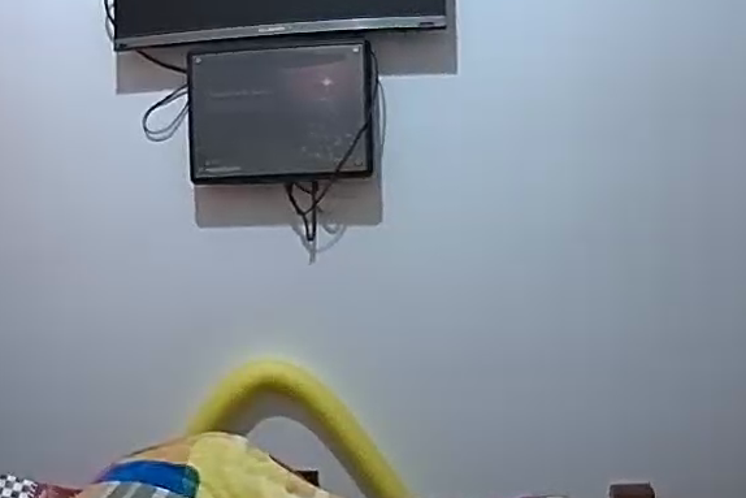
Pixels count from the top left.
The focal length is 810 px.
[request] Find a smaller screen and give the pixel.
[reply] 283,113
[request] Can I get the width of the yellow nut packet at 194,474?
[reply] This photo doesn't show any yellow nut packet.
